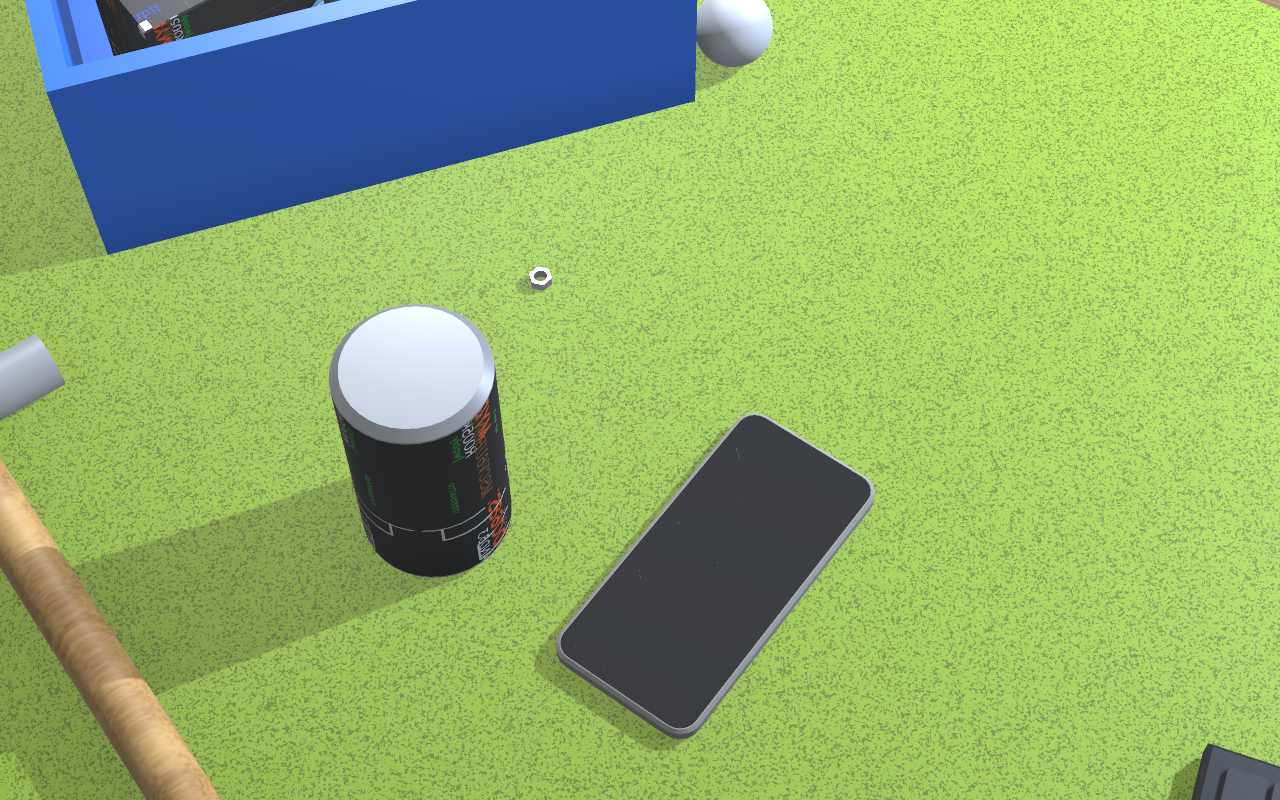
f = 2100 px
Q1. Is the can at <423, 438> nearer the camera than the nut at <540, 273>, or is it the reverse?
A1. The can.

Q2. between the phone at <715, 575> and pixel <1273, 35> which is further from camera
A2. Pixel <1273, 35>.

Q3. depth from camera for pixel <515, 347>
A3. 0.984 metres.

